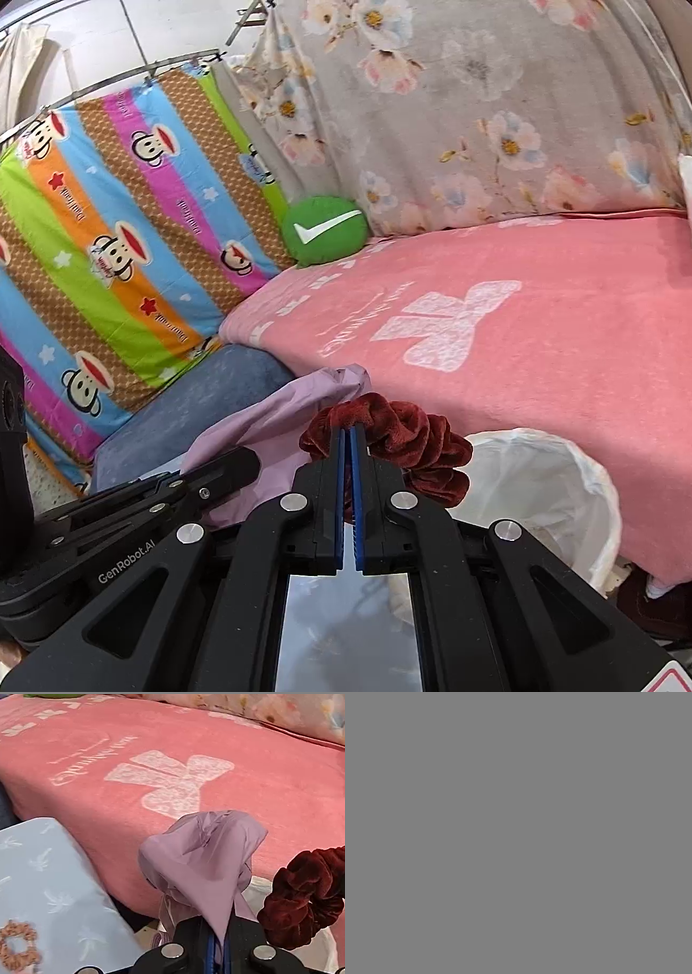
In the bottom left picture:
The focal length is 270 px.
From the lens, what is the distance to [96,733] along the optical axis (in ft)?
2.413

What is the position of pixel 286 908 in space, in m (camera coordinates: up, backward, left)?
(-0.038, -0.126, -0.056)

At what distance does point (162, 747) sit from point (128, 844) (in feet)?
1.022

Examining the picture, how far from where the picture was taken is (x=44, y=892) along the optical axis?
0.385 metres

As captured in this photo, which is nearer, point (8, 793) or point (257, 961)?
point (257, 961)

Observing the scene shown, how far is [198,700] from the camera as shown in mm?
971

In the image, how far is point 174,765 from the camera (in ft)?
2.019

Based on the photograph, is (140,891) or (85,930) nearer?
(85,930)

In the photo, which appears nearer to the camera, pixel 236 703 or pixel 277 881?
pixel 277 881

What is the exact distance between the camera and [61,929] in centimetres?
34.2

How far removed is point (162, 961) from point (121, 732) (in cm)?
76.9

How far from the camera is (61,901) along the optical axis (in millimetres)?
377

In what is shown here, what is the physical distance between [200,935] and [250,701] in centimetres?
98.0

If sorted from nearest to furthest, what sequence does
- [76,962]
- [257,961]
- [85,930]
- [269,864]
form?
[257,961] < [76,962] < [85,930] < [269,864]

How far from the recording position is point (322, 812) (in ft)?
1.736

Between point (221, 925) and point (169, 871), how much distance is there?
3.4cm

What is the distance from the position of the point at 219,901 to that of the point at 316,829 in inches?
18.61

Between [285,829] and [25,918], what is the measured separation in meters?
0.465

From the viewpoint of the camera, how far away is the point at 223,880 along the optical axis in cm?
10.4

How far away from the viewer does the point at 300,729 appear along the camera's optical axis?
2.785 feet

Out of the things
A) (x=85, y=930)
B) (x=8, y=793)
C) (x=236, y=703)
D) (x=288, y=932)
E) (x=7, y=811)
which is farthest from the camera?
(x=236, y=703)

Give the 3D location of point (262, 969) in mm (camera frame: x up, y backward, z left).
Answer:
(-40, -69, -25)

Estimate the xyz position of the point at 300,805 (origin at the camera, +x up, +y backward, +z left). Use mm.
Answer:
(62, -540, -274)
